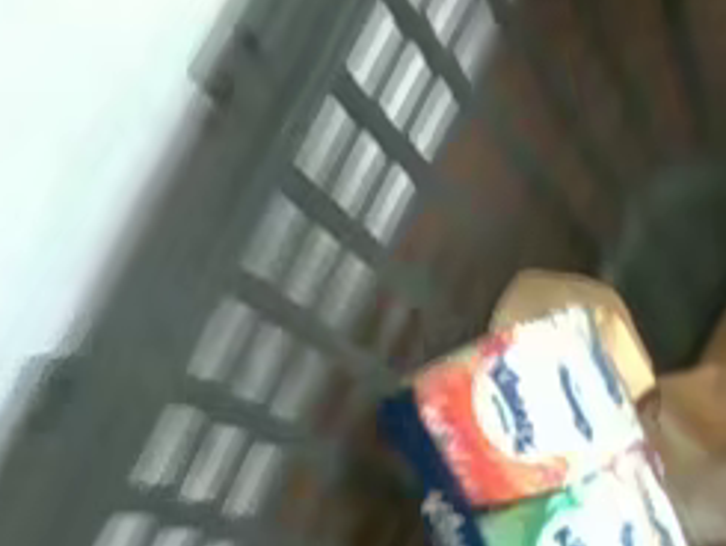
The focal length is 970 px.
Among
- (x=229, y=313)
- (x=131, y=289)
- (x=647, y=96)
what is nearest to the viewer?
(x=131, y=289)

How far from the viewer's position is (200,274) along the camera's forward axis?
296mm

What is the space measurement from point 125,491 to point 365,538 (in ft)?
0.437

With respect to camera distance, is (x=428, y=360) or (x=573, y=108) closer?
(x=428, y=360)

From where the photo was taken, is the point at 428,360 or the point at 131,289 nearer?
the point at 131,289

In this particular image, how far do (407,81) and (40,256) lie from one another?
6.20 inches

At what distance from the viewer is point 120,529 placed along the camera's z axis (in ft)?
0.974

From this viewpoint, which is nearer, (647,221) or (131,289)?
(131,289)

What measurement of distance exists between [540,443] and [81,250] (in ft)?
0.640

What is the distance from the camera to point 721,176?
46.5 centimetres

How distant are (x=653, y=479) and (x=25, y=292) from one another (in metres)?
0.242

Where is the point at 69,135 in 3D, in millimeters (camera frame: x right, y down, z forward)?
(-114, -53, 376)

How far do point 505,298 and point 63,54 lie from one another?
0.203 m

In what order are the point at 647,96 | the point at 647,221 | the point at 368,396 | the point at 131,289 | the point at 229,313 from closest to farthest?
1. the point at 131,289
2. the point at 229,313
3. the point at 368,396
4. the point at 647,96
5. the point at 647,221

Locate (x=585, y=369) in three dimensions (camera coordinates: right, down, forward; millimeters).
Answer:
(73, 32, 314)

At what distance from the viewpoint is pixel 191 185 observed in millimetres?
294

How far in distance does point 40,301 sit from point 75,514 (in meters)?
0.119

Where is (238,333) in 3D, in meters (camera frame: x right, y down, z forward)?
(-0.040, 0.020, 0.314)

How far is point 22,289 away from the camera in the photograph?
1.226ft

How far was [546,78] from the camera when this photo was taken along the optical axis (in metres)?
0.399

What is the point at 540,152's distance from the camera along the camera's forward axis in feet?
1.353

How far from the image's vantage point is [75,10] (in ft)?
1.227

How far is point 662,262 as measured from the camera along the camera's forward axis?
1.556 ft
